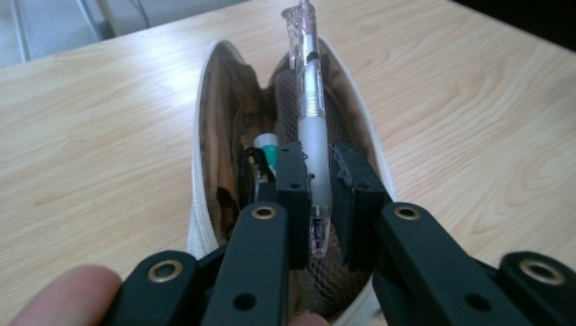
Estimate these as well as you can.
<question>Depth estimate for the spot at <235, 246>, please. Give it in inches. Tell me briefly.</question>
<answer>In this image, the depth of the spot at <235, 246> is roughly 2.5 inches.</answer>
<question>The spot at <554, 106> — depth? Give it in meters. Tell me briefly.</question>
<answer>From where the picture was taken, the spot at <554, 106> is about 0.335 meters away.</answer>
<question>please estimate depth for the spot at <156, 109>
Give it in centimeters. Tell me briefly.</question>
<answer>The distance from the camera to the spot at <156, 109> is 32.3 centimeters.</answer>
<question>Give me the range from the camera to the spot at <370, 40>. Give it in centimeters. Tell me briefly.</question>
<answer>From the viewpoint of this photo, the spot at <370, 40> is 42.0 centimeters away.</answer>
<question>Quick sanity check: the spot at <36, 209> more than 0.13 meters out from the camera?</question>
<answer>Yes</answer>
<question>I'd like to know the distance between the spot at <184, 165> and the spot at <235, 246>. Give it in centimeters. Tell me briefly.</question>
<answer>Straight-line distance, the spot at <184, 165> to the spot at <235, 246>: 22.8 centimeters.</answer>
